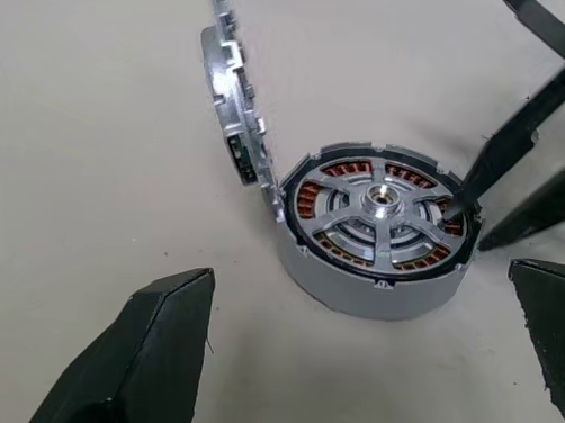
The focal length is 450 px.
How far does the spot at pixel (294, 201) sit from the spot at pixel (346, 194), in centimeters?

roughly 2.4 centimeters

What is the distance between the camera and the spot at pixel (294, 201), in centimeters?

roughly 19.3 centimeters

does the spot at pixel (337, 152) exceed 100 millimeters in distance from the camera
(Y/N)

Y

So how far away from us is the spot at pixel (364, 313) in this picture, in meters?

roughly 0.175 meters

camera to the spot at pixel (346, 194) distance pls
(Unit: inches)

roughly 7.8 inches

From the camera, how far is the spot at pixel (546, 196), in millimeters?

roughly 166 millimeters

